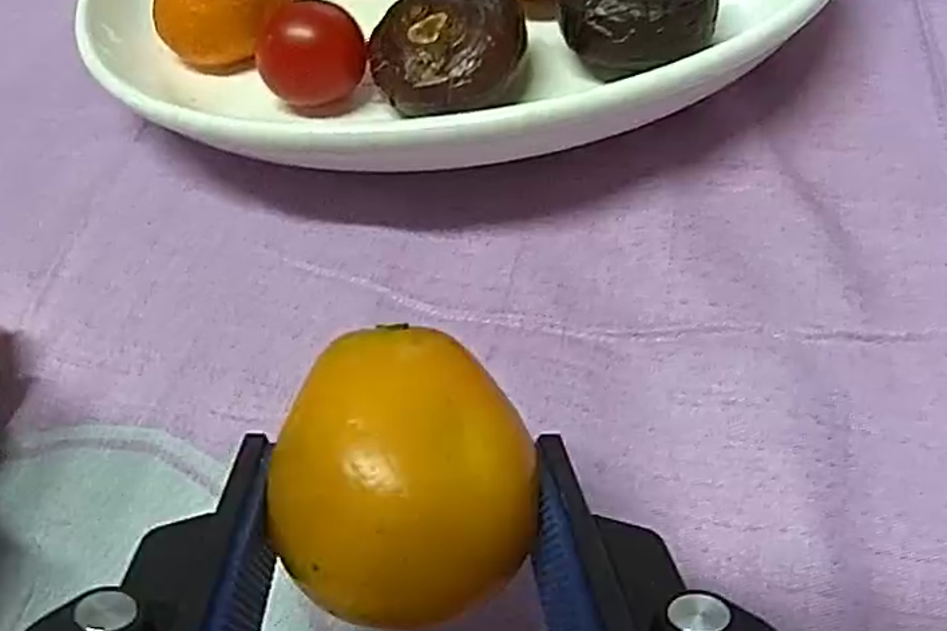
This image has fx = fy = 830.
Prompt: With the gripper opened to 2 inches, will the orange at (403, 457) fit between the fingers?
Response: Yes

Prompt: What is the distance between the orange at (403, 457) and the dark brown fruit at (448, 47), measured point to point in inches?
Response: 4.8 inches

Prompt: Is it the dark brown fruit at (448, 47) or the orange at (403, 457) that's farther from the camera?
Response: The dark brown fruit

